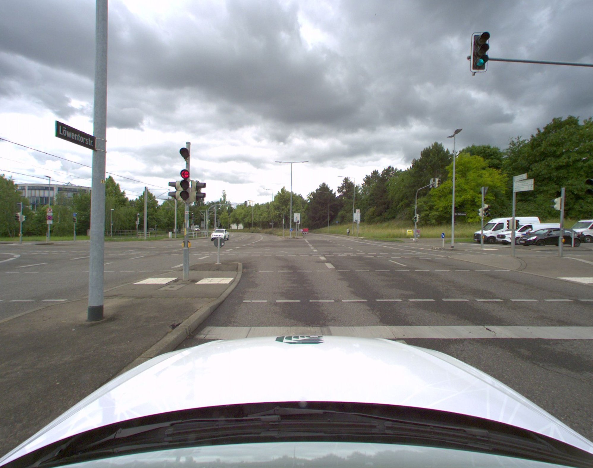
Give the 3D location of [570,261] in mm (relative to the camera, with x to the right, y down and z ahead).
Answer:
(11222, 1110, 11889)

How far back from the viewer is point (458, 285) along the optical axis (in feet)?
24.2

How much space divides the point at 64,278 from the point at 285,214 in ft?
173

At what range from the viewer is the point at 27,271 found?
35.2ft

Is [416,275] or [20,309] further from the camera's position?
[416,275]

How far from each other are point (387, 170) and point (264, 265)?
6426cm

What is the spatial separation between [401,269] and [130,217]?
220ft

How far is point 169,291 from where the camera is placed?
22.2ft

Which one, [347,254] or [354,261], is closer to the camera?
[354,261]

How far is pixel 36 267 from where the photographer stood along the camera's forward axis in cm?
1204

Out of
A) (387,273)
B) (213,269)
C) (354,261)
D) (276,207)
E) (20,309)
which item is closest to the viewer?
(20,309)

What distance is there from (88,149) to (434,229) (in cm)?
4676

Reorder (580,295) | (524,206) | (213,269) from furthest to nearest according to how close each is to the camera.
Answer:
(524,206) → (213,269) → (580,295)

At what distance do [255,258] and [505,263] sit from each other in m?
10.9

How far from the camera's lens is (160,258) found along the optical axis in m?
14.8

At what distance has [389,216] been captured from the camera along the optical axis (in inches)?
2625

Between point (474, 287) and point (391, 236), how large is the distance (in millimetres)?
33426

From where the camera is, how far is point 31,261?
46.0 ft

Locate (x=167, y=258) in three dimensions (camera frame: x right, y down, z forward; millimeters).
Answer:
(-6472, 1227, 14452)

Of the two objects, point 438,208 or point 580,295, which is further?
point 438,208

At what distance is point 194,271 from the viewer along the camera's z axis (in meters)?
10.1

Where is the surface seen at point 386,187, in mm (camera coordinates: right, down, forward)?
(21081, -10784, 67333)

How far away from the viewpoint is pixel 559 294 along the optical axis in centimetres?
648
